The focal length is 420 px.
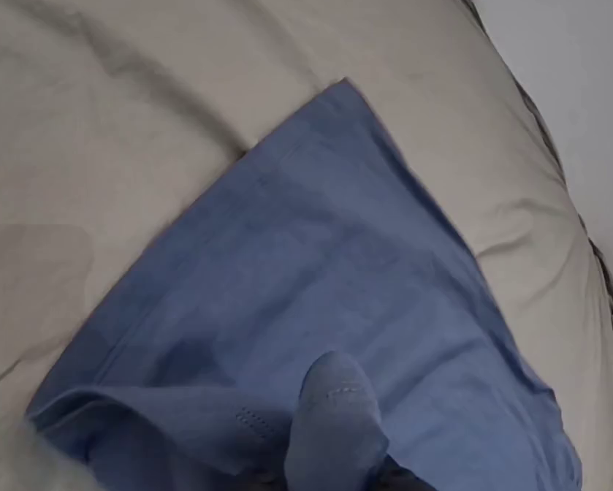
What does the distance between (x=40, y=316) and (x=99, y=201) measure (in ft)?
0.19

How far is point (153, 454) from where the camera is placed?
131 millimetres

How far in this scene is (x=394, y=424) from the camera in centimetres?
25.4

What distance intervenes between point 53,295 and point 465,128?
1.744ft

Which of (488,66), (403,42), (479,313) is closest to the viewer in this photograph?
(479,313)

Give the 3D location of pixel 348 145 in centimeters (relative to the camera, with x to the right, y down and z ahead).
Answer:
(3.2, -7.8, 31.3)

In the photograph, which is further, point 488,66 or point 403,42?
point 488,66

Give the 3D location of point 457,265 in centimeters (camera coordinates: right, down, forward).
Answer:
(14.3, 1.8, 37.8)

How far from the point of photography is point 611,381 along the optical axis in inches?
32.91

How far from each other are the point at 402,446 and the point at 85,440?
0.664ft

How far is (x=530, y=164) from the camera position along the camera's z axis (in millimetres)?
769

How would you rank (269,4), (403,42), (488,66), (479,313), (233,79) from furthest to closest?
(488,66), (403,42), (479,313), (269,4), (233,79)

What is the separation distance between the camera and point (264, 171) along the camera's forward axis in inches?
9.60

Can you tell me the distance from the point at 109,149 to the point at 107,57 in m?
0.06

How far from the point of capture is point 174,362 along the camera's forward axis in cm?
17.1

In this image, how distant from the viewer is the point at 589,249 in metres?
1.08

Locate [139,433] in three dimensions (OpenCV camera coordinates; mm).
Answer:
(-61, 67, 132)

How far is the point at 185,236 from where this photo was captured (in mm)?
196

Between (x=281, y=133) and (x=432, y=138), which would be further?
(x=432, y=138)

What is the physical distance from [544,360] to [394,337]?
348mm

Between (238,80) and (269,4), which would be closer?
(238,80)

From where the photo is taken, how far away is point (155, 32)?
220 mm

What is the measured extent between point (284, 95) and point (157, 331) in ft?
0.61
